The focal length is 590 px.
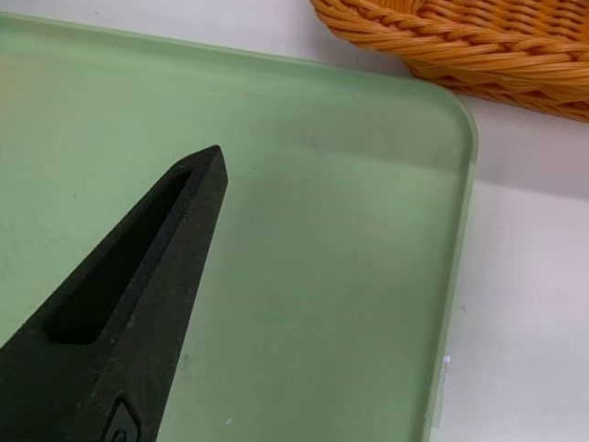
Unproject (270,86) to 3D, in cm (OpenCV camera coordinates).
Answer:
(-1.2, -7.1, 31.4)

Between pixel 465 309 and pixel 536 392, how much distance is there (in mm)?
46

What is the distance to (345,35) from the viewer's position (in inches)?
8.74

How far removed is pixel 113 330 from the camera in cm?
7.9

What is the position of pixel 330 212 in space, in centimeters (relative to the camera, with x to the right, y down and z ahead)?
(1.8, -0.4, 28.3)

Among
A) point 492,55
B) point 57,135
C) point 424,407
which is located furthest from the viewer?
point 57,135

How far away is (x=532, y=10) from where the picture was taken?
291 mm

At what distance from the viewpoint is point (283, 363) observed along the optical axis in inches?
10.35

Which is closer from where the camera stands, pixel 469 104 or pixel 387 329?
pixel 387 329

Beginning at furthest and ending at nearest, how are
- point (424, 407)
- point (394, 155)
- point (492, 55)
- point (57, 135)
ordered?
point (57, 135) → point (394, 155) → point (424, 407) → point (492, 55)

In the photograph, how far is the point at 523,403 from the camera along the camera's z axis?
239 mm

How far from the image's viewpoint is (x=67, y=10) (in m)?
0.356

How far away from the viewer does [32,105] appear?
1.095 ft

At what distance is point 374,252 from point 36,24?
0.226m

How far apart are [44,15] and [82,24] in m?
0.034

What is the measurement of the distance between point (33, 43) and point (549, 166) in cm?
28.6

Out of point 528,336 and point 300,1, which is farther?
point 300,1

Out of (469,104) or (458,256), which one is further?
(469,104)

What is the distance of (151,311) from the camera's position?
0.087 m

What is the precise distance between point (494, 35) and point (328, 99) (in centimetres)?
11.5

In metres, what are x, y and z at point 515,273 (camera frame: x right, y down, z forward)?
(0.101, 0.024, 0.259)

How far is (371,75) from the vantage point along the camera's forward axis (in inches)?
11.67

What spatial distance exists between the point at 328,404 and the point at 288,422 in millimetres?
18
